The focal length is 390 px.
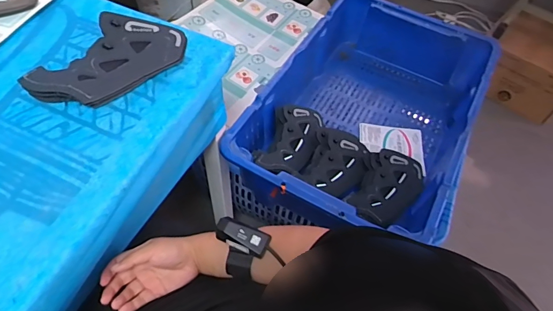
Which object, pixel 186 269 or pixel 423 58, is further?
pixel 423 58

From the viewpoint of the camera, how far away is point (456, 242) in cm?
153.3

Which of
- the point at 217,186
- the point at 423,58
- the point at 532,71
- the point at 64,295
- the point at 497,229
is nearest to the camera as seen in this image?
the point at 64,295

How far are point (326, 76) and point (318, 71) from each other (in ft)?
0.11

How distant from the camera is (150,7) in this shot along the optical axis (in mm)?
1497

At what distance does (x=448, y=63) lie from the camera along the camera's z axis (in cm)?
115.1

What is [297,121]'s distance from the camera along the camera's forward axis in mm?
927

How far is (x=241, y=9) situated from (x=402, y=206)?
825mm

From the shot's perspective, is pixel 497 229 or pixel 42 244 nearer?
pixel 42 244

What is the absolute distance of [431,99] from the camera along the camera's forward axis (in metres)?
1.20

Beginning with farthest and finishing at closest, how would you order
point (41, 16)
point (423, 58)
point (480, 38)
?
point (423, 58) > point (480, 38) > point (41, 16)

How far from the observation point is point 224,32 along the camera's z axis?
1219 millimetres

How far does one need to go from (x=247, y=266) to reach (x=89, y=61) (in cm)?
36.1

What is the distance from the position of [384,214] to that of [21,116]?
0.68 m

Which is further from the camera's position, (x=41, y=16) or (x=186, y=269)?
(x=41, y=16)

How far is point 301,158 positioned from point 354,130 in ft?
0.78

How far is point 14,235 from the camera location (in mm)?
431

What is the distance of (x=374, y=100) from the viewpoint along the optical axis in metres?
1.13

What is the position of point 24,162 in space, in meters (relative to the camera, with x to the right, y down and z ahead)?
(-0.311, 0.009, 0.483)

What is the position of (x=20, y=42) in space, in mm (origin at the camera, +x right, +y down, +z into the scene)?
(-393, -173, 600)

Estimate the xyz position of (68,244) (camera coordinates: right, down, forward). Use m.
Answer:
(-0.228, 0.097, 0.427)

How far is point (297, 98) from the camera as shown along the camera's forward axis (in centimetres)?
104.6

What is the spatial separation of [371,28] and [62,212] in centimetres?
101.9
